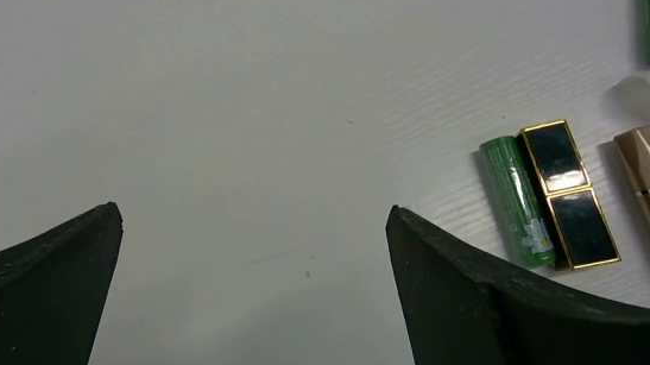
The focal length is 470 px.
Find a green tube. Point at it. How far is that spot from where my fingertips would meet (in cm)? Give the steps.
Where the fingertips would meet: pixel (253, 215), depth ≈ 14.9 cm
Green tube: pixel (516, 197), depth ≈ 23.9 cm
Forward = object depth − fingertip depth = 23.9 − 14.9 = 9.0 cm
Right of the fingertips ≈ 13.2 cm
Down from the fingertips ≈ 0.2 cm
Straight-line distance = √(forward² + right² + down²) = √(9.0² + 13.2² + 0.2²) = 16.0 cm
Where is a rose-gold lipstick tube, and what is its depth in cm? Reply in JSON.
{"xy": [630, 139], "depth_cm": 23.5}
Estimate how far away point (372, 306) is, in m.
0.26
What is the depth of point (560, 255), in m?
0.23
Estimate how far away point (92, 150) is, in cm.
32.0
